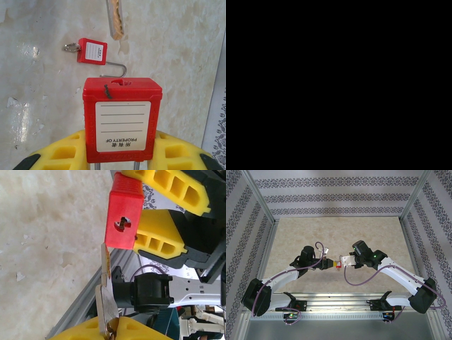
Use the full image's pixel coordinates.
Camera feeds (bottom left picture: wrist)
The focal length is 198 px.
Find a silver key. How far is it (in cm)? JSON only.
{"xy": [107, 287], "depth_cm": 8.7}
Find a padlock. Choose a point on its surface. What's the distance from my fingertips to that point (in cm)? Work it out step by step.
Where the fingertips would meet: pixel (113, 327), depth ~ 9.4 cm
Padlock: pixel (124, 215), depth ~ 12.0 cm
Ahead = object depth - fingertip depth = 12.0 - 9.4 = 2.6 cm
Right of the fingertips ~ 0.7 cm
Down from the fingertips ~ -5.8 cm
Distance = sqrt(ahead**2 + right**2 + down**2) = sqrt(2.6**2 + 0.7**2 + (-5.8)**2) = 6.4 cm
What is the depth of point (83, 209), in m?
0.434
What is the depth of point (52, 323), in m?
0.306
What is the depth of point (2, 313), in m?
0.234
